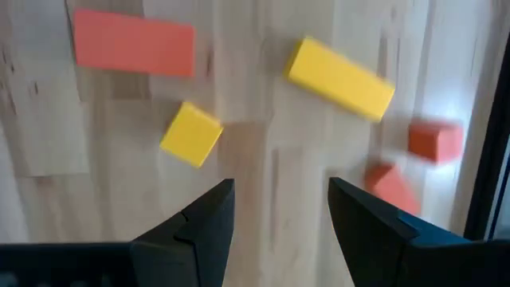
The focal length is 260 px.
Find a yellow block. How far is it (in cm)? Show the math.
Location: (323, 71)
Edges: (330, 100), (350, 61)
Size in pixels = √((350 - 330)² + (100 - 61)²) = 44 px
Real size ≈ 3.2 cm
Distance from the camera = focal length × real size / size in pixels = 260 × 3.2 / 44 = 18.9 cm
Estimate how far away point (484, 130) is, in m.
0.266
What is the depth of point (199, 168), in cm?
19.8
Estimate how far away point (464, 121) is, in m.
0.256
